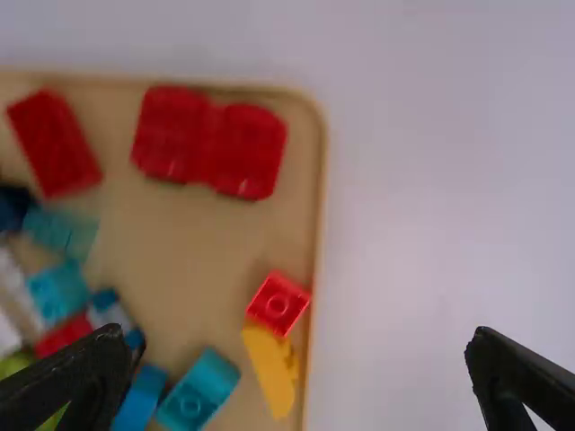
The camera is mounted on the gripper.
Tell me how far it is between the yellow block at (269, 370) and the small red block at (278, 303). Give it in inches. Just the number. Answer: 1.6
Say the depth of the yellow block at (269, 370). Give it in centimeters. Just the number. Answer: 22.2
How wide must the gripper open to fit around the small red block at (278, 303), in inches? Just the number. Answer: 1.3
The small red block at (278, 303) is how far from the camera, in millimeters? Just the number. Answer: 231
